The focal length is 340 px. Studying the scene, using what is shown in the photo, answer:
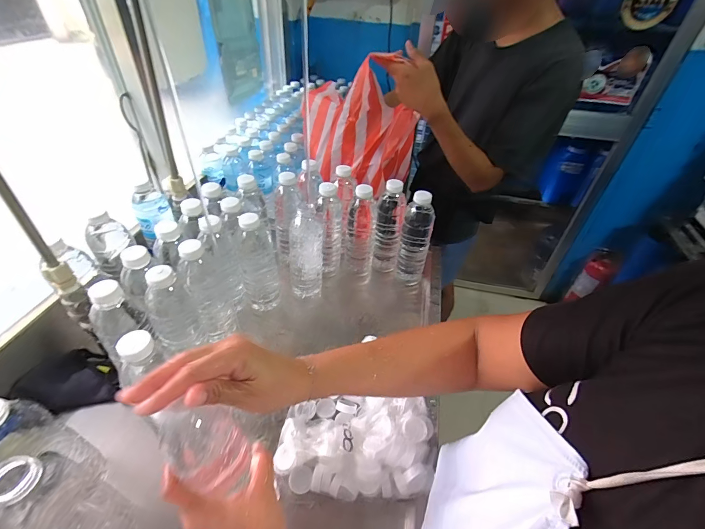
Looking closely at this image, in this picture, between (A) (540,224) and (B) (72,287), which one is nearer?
(B) (72,287)

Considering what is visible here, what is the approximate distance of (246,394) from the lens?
28.5 centimetres

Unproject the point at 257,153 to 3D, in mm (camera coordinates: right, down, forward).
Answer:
(-223, -259, 787)

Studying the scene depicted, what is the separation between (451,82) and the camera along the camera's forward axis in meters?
0.78

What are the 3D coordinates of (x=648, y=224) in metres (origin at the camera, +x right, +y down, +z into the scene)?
(1.248, -0.168, 1.413)

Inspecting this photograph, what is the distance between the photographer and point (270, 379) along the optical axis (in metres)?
0.30

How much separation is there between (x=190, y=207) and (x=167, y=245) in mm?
88

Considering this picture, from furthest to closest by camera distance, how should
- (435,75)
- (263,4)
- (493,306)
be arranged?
(493,306) → (263,4) → (435,75)

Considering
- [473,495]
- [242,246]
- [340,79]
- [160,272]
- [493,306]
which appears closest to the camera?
[473,495]

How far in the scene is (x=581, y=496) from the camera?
19.8cm

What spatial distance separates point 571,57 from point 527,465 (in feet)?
2.55

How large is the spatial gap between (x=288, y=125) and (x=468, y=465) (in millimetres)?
911

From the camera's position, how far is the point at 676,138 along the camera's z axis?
1.34 meters

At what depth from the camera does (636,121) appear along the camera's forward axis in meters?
1.32

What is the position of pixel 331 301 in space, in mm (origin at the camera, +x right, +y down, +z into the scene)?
(-43, 75, 684)

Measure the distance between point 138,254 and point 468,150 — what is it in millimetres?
655

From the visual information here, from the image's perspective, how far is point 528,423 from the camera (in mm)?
264

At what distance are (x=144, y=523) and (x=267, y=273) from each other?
0.37 meters

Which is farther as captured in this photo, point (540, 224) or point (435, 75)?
point (540, 224)

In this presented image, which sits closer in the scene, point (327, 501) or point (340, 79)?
point (327, 501)

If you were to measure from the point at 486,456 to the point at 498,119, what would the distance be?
68.7 cm

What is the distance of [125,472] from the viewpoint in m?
0.45

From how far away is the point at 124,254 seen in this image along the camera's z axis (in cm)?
44.8
